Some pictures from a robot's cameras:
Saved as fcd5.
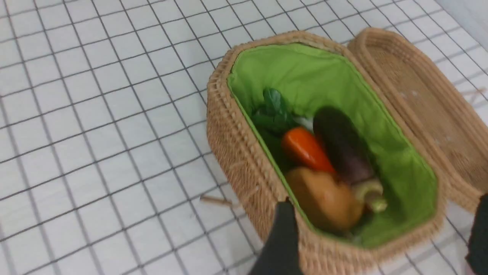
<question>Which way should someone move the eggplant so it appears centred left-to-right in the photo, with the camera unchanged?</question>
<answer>Left.</answer>
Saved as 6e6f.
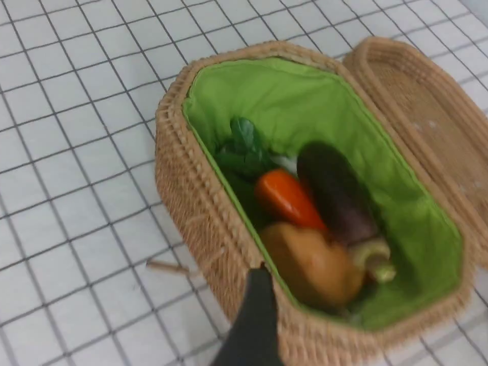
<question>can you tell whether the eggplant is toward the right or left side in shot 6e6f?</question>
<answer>Right.</answer>
